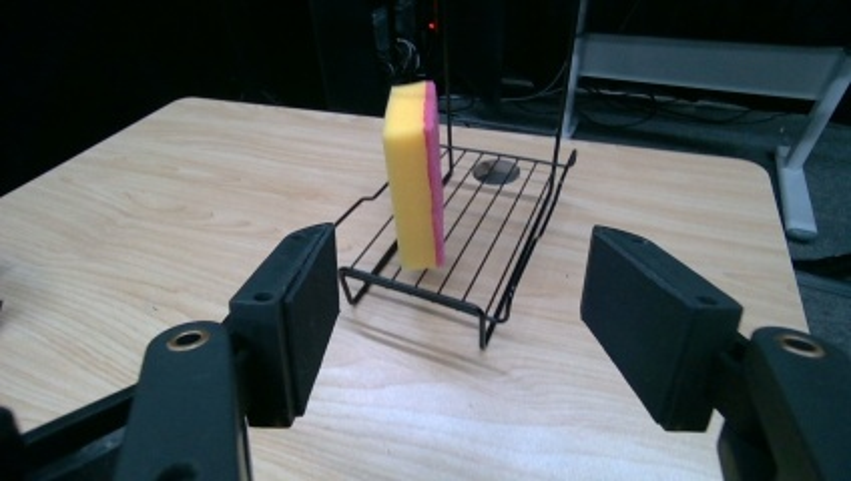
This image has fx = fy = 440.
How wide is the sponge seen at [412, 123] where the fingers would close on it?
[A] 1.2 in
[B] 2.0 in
A
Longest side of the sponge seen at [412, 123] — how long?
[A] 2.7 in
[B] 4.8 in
B
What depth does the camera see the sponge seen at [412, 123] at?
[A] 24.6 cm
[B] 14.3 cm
A
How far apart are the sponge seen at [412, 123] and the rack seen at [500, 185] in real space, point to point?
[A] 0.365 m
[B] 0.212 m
B
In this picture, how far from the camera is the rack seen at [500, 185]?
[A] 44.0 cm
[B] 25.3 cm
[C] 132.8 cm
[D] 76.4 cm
A
